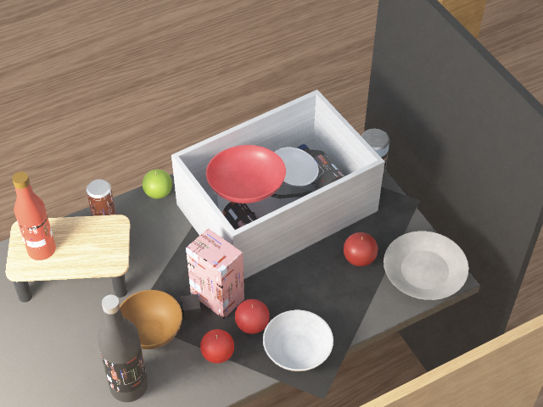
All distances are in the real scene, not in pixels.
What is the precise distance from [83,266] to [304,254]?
0.48 m

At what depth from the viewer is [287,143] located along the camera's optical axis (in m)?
2.32

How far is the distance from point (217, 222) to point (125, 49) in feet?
5.94

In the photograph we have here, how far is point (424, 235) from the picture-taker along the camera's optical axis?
7.164 ft

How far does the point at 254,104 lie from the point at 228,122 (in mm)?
125

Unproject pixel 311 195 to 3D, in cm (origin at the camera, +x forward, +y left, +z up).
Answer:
(205.9, -8.4, 1.7)

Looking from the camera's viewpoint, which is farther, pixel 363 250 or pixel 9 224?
pixel 9 224

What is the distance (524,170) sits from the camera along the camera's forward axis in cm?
198.4

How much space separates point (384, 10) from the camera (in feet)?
7.40

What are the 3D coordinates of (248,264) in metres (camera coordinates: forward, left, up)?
(2.097, 0.050, -0.129)

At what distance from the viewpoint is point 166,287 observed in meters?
2.12

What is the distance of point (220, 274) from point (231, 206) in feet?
0.90

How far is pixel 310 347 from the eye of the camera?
6.625ft

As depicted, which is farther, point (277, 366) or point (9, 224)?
point (9, 224)

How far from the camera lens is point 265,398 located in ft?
9.11

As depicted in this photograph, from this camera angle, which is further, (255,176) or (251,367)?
(255,176)

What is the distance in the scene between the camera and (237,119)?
346.4 cm
